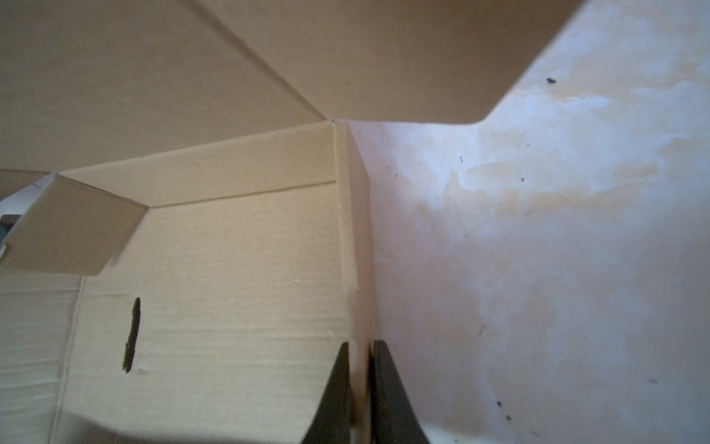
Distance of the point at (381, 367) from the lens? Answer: 7.9 cm.
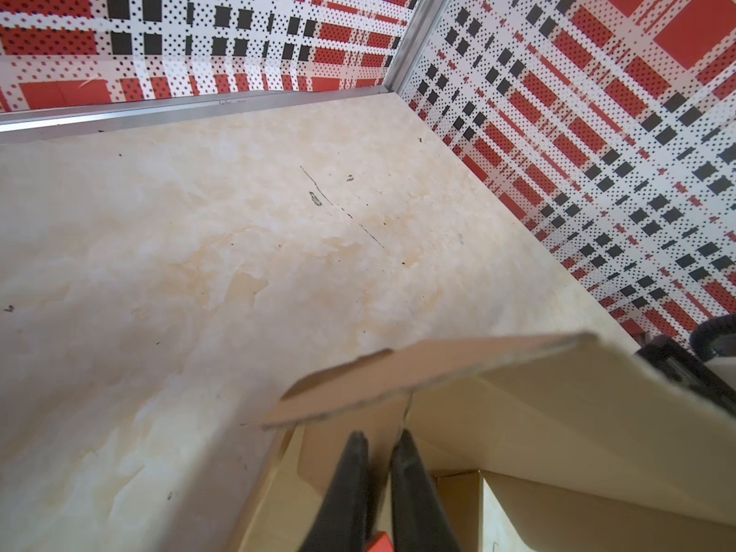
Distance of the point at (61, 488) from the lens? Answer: 17.9 cm.
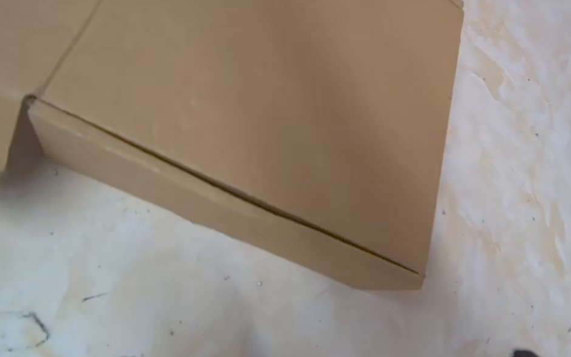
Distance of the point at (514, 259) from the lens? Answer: 25.7 cm.
